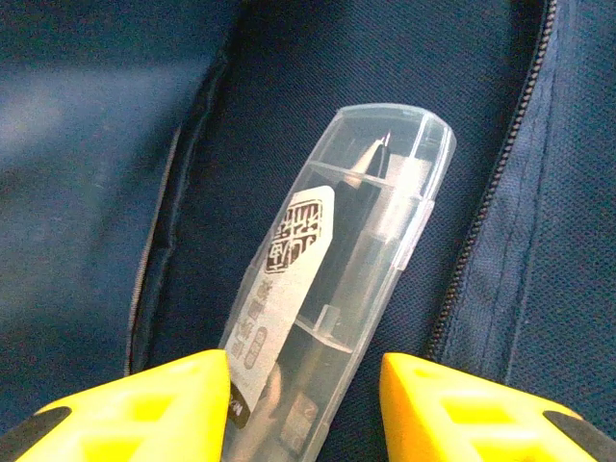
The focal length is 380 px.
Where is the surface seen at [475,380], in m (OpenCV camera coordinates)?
(0.035, 0.029, 0.075)

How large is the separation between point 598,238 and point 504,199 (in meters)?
0.022

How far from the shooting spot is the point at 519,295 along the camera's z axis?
91 millimetres

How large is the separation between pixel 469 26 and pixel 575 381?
100 millimetres

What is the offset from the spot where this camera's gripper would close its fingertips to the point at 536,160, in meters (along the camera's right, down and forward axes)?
(0.058, -0.053, 0.000)

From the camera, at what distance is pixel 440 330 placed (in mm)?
95

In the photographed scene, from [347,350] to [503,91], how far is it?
82 mm

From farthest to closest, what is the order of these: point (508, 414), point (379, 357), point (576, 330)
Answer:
1. point (379, 357)
2. point (576, 330)
3. point (508, 414)

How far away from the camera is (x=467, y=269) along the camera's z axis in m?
0.094

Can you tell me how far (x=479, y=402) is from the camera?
2.78 inches

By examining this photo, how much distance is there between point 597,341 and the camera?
8.5cm

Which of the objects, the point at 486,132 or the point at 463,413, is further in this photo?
the point at 486,132

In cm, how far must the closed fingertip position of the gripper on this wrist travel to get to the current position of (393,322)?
3.0

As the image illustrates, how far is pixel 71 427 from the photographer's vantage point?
5.9 cm

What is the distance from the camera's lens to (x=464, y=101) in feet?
0.356

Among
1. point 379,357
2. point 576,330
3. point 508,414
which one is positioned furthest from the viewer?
point 379,357

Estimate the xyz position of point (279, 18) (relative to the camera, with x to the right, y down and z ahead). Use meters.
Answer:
(-0.009, -0.087, 0.151)

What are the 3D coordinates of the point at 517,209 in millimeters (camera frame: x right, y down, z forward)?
(54, -6, 93)

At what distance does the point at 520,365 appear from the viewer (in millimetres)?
89

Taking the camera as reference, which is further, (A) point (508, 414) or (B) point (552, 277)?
(B) point (552, 277)

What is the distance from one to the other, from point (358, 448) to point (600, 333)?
6.9 cm

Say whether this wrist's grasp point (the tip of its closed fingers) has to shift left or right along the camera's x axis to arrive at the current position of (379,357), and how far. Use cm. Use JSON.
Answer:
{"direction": "right", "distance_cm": 2.1}

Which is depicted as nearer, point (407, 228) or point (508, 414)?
point (508, 414)

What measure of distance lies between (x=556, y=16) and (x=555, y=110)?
2.5cm

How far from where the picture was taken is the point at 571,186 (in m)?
0.091

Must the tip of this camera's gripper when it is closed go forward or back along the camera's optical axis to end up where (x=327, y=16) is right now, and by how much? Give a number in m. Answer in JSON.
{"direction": "forward", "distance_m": 0.044}

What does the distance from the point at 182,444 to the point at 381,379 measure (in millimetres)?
51
